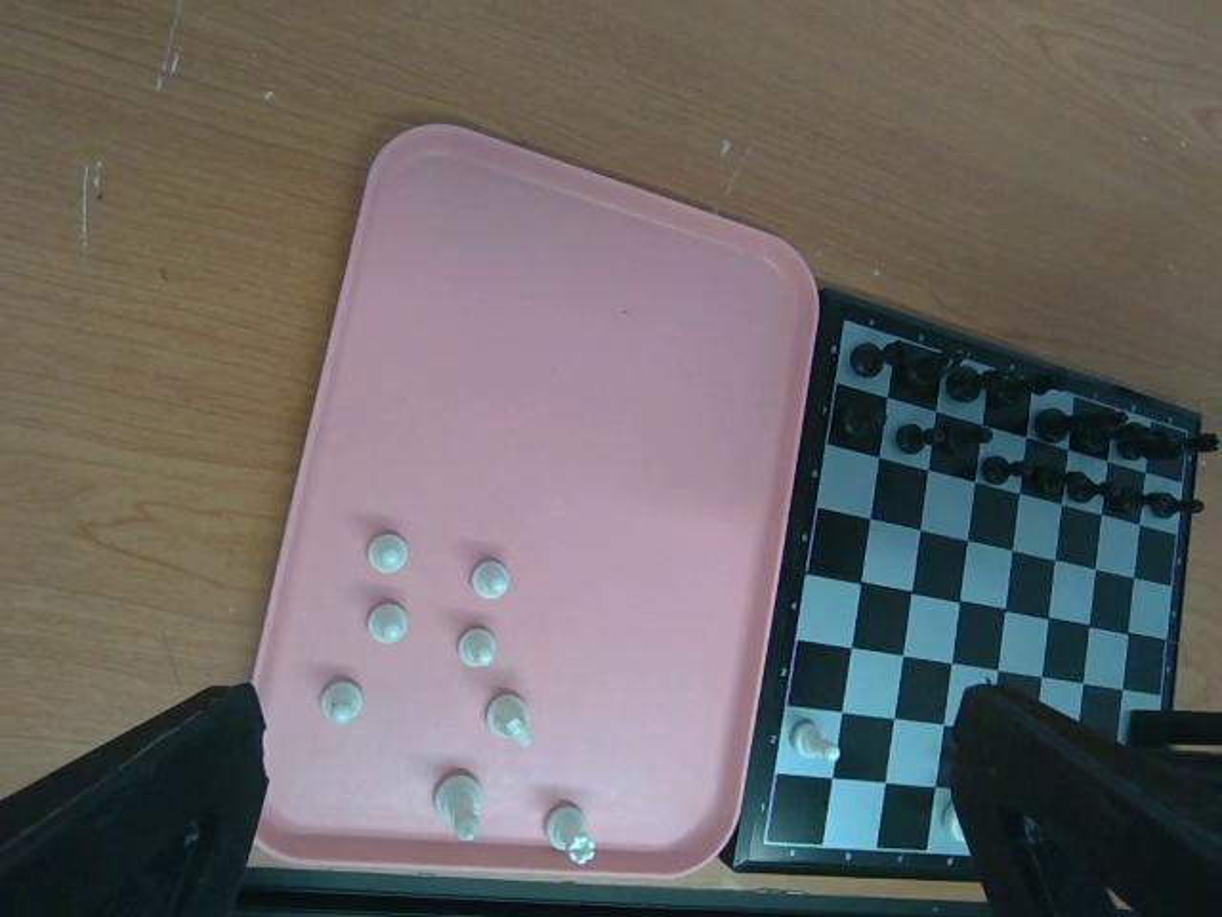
Prompt: The pink tray width? I need it in inches. Roughly is fine. Return JSON.
Response: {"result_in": 9}

Prompt: I'm wondering how far the pink tray @ <562, 390> is from the board @ <936, 581>. I need it in inches. Roughly is fine. Return JSON.
Response: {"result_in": 9}

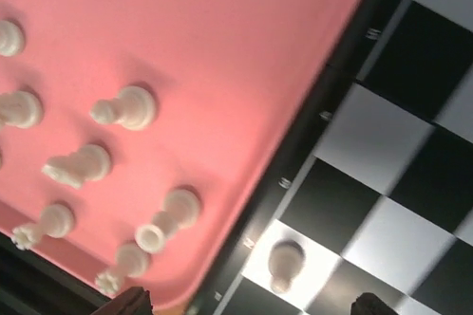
Prompt: The dark square @ <430, 51> width? I need it in inches. Roughly is fine. Return JSON.
Response: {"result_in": 1}

Prompt: I'm wondering how far the pink tray @ <229, 33> is from the dark square @ <430, 51>. I need it in inches. Roughly is fine. Return JSON.
Response: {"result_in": 3}

